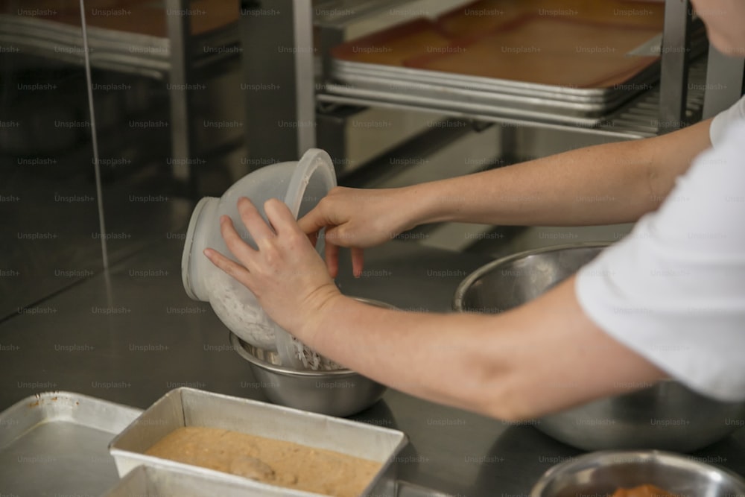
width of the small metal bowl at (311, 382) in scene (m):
0.18
